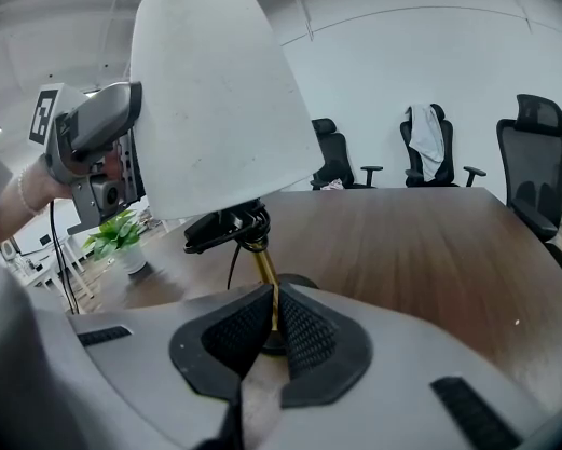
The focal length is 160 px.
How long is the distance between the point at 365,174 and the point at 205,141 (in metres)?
1.819

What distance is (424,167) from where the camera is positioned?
3.597ft

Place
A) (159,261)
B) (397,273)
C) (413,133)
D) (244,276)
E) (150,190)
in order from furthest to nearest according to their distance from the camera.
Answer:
1. (413,133)
2. (159,261)
3. (244,276)
4. (397,273)
5. (150,190)

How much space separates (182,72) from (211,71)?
0.015 meters

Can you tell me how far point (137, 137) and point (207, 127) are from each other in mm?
56

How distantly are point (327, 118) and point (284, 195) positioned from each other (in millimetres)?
1320

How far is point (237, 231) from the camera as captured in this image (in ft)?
0.418

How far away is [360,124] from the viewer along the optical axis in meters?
1.334

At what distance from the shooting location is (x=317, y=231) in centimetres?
41.4

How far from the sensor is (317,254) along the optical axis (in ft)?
1.120

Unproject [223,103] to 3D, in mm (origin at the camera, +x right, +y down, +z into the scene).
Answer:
(-27, -57, 62)

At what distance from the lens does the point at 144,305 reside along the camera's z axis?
0.965 ft

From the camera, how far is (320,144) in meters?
1.523

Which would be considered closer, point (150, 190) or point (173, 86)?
point (173, 86)

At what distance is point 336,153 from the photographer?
4.993ft

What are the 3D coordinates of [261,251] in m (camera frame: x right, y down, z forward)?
(-0.020, 0.028, 0.170)

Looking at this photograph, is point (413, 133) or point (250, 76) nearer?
point (250, 76)

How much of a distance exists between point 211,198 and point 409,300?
11.00 inches

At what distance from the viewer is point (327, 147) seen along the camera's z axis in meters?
1.521

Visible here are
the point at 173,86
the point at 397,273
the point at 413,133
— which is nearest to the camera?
the point at 173,86

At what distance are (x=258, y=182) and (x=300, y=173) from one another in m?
0.027

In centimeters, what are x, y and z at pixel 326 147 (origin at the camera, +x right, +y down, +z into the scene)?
(47.0, -78.9, 152.2)

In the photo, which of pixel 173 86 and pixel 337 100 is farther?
pixel 337 100
